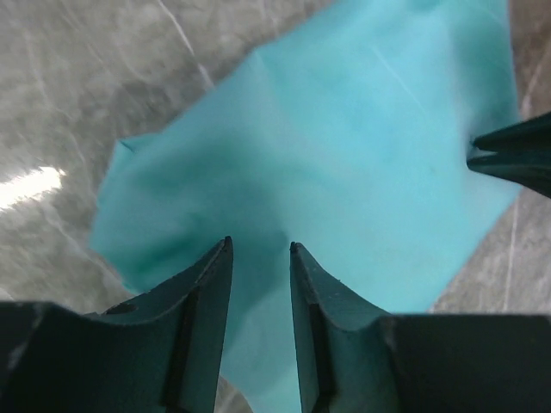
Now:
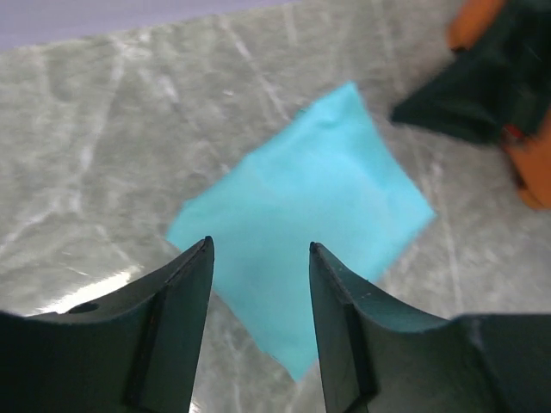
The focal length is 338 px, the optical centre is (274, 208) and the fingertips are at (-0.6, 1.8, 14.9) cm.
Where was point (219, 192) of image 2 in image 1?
[193, 128]
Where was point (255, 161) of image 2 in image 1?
[270, 65]
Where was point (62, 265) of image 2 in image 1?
out of view
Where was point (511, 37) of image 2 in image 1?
out of view
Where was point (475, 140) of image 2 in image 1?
out of view
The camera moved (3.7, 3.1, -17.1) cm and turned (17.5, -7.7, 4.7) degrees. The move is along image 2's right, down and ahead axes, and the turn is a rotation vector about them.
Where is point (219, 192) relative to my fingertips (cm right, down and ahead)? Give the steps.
Match in image 1: (193, 128)
Lens distortion: small
With the camera's turn undone = (193, 128) rotated by (-17.5, 7.7, -4.7) degrees = (239, 238)
Parallax in y = 238 - 192 = 46 px
Pixels from centre = 238 - 208 = 30 px
Depth = (focal length * move down - pixels from centre * move ahead) / parallax = (338 * 3.1 - 30 * (-17.1)) / 46 = (1047.8 - (-513)) / 46 = 1560.8 / 46 = 33.9 cm
Right of the camera = (x - centre x) * depth / focal length = (219 - 274) * 33.9 / 338 = -5.5 cm
Down from the camera = (y - centre y) * depth / focal length = (192 - 208) * 33.9 / 338 = -1.6 cm
From the fingertips = (right, down, depth) - fingertips = (-5.5, -1.6, 33.9) - (-0.6, 1.8, 14.9) = (-4.9, -3.4, 19.0) cm
Between the fingers? no
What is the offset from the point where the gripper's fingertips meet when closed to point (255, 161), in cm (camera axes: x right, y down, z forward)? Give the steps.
Match in image 1: (270, 65)
Lens distortion: small
With the camera's turn undone = (270, 65) rotated by (-17.5, 7.7, -4.7) degrees = (308, 174)
Parallax in x = 308 - 255 = 53 px
Pixels from centre = 308 - 274 = 34 px
Depth = (focal length * move right - pixels from centre * move ahead) / parallax = (338 * 3.7 - 34 * (-17.1)) / 53 = (1250.6 - (-581.4)) / 53 = 1832 / 53 = 34.6 cm
Right of the camera = (x - centre x) * depth / focal length = (255 - 274) * 34.6 / 338 = -1.9 cm
Down from the camera = (y - centre y) * depth / focal length = (161 - 208) * 34.6 / 338 = -4.8 cm
From the fingertips = (right, down, depth) - fingertips = (-1.9, -4.8, 34.6) - (-0.6, 1.8, 14.9) = (-1.3, -6.6, 19.7) cm
Between the fingers? no
